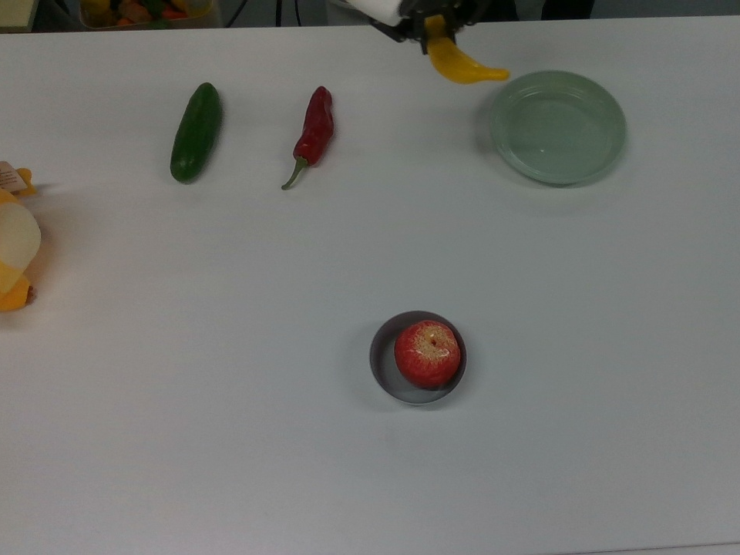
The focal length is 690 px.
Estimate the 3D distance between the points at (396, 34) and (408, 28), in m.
0.018
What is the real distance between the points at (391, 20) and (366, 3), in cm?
2.5
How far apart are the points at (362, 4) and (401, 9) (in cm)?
3.4
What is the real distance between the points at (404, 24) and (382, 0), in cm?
17.1
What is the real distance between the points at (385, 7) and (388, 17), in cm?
0.9
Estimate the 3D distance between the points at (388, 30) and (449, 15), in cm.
6.8
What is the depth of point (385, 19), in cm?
60.1
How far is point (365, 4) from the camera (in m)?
0.599
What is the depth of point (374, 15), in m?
0.604
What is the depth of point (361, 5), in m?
0.602
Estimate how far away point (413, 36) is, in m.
0.761
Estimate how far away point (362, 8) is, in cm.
60.5
